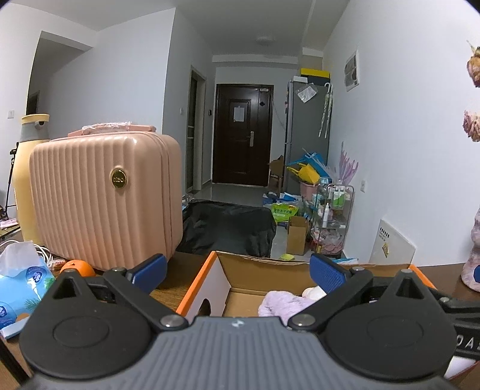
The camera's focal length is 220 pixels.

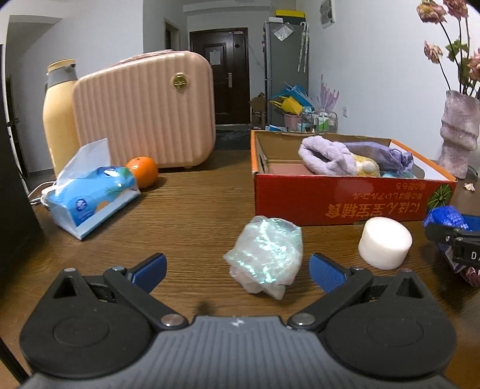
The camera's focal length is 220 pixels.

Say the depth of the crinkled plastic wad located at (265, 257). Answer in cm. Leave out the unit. 16.5
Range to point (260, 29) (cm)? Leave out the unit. 356.2
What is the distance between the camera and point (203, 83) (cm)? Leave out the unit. 37.1
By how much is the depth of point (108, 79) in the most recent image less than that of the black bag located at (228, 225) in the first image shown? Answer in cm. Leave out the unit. 81.4
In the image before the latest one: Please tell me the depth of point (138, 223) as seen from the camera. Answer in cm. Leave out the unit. 29.0
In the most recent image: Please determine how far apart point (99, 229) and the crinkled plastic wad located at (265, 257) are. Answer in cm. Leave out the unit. 24.8
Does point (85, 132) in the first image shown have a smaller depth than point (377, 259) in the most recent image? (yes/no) No.
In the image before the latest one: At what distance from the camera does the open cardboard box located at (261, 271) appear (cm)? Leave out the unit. 32.3
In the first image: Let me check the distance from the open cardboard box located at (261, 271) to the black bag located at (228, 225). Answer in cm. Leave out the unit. 83.2
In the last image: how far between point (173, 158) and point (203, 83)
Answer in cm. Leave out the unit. 15.6
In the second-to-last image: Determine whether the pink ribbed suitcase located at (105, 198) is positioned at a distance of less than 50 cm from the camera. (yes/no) Yes.
